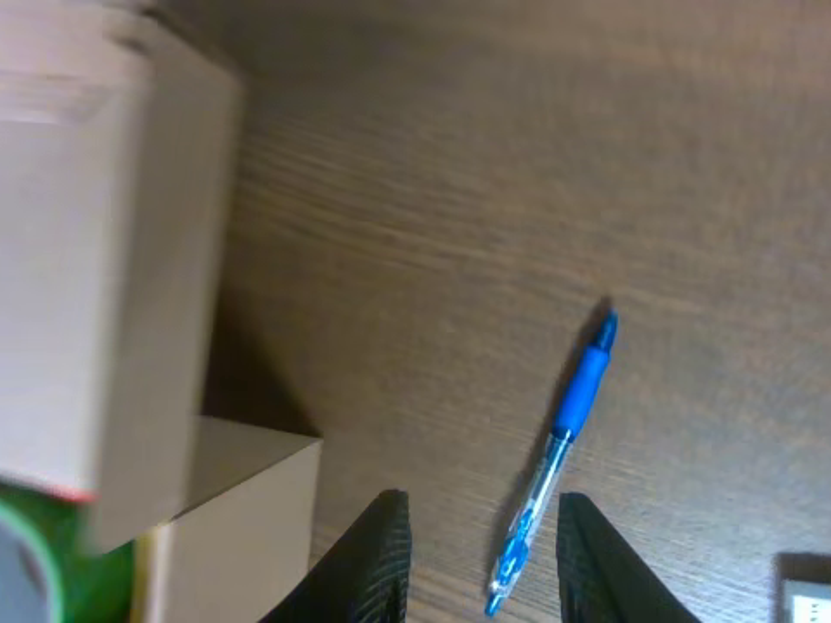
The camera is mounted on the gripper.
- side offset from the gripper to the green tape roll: 7.0 inches to the left.
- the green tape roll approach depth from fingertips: 3.8 inches.
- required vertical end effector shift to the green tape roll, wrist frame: 5.7 inches down.
